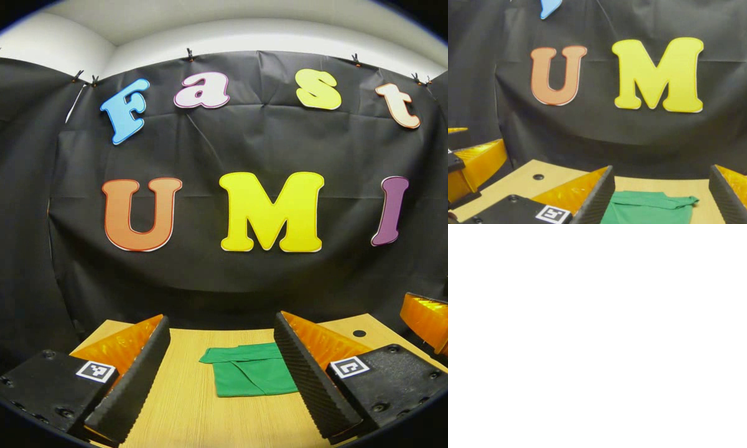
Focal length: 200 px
**Question:** Say the depth of the black cloth wall @ (666, 142). No need to be exact.
**Answer:** approx. 71 cm

**Question:** Say the depth of point (670, 139). No need to be exact.
**Answer:** approx. 70 cm

**Question:** Say the depth of point (572, 59). No need to be exact.
**Answer:** approx. 84 cm

**Question:** Say the depth of point (550, 88). No need to be exact.
**Answer:** approx. 90 cm

